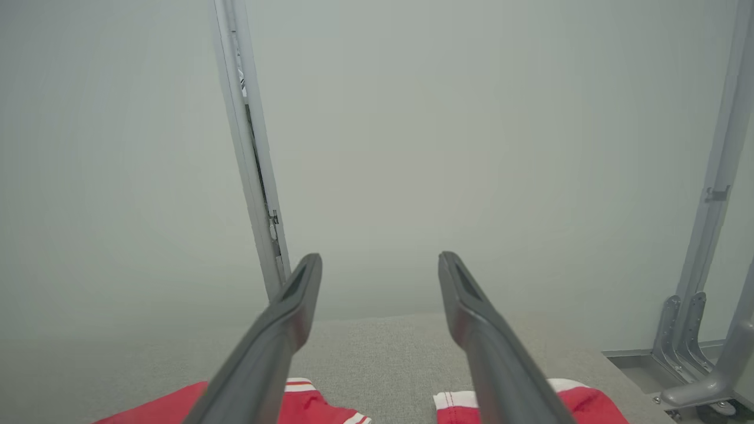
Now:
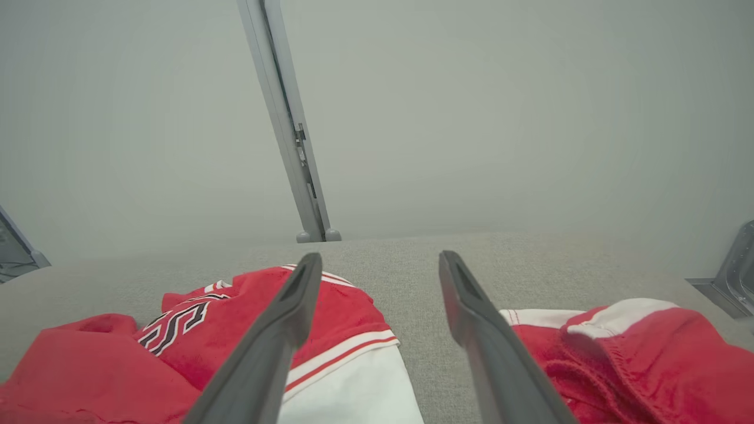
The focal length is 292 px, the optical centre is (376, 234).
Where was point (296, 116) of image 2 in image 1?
[270, 199]
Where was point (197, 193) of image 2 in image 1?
[163, 268]
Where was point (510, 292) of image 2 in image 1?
[452, 373]
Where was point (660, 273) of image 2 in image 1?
[581, 352]
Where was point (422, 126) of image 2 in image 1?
[382, 215]
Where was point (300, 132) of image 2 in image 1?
[274, 217]
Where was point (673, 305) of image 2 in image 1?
[579, 384]
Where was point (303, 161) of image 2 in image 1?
[274, 239]
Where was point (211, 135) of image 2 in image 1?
[187, 215]
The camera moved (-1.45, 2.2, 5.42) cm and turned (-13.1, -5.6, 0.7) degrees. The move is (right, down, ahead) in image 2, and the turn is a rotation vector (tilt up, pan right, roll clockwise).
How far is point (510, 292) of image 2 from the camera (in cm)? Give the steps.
Same point in image 1: (452, 373)
Lens distortion: small
With the camera's turn undone = (452, 373) rotated by (13.1, 5.6, -0.7) degrees = (478, 300)
Disparity in x = 478 − 510 = -32 px
Pixels from centre = 478 − 376 = 102 px
Depth = (focal length × move right − pixels from centre × move ahead) / disparity = (292 × (-1.45) − 102 × 5.42) / (-32) = (-423.4 − 552.84) / (-32) = -976.24 / (-32) = 30.5 cm
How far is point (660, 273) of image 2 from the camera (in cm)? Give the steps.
Same point in image 1: (581, 352)
Lens distortion: too large to triangulate
Depth by eye ≈ 32.0 cm
